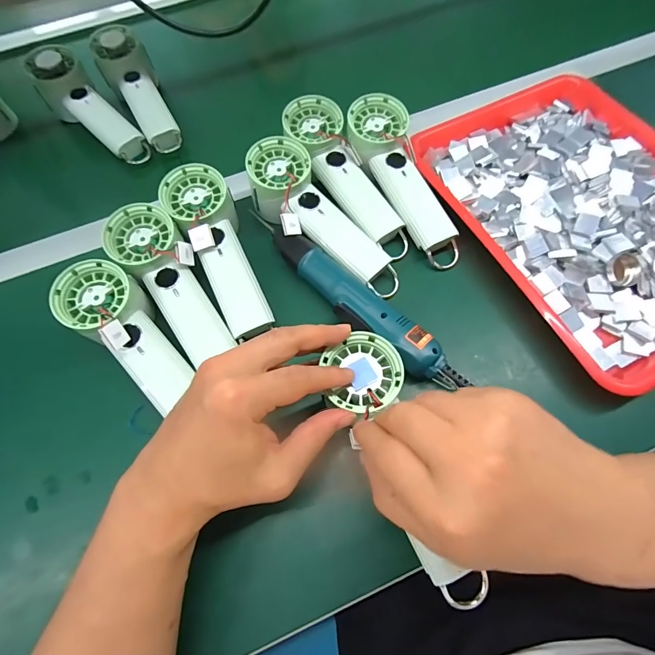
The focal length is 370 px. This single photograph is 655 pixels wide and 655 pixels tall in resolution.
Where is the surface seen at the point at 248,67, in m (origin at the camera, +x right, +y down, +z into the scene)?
(-0.254, -0.837, 1.192)

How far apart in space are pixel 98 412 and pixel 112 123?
1.163 ft

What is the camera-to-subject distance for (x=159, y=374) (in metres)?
0.31

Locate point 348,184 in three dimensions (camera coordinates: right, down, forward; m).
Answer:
(0.021, -0.148, 0.383)

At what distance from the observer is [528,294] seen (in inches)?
13.00

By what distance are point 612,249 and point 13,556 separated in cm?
57.7

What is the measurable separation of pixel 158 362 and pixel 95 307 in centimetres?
7.4

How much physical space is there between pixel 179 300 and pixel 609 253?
0.40 m

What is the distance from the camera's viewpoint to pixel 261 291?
351 millimetres

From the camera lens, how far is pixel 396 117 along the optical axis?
0.40 metres

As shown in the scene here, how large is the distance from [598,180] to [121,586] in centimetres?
53.3

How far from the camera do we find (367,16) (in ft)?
3.83

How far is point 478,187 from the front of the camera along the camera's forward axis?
0.39 m

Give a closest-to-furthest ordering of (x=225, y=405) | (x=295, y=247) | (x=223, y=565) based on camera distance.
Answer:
(x=225, y=405) < (x=223, y=565) < (x=295, y=247)

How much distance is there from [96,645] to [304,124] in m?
0.44

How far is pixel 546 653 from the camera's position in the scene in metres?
0.33

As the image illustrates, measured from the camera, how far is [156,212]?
0.35m

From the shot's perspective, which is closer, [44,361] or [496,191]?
[496,191]

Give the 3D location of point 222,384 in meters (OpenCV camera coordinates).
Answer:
(-0.058, 0.031, 0.205)

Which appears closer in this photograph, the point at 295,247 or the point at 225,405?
the point at 225,405

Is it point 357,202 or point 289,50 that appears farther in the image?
point 289,50

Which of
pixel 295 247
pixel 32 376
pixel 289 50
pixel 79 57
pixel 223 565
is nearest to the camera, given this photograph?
pixel 223 565

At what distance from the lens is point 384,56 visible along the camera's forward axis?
1.25 metres
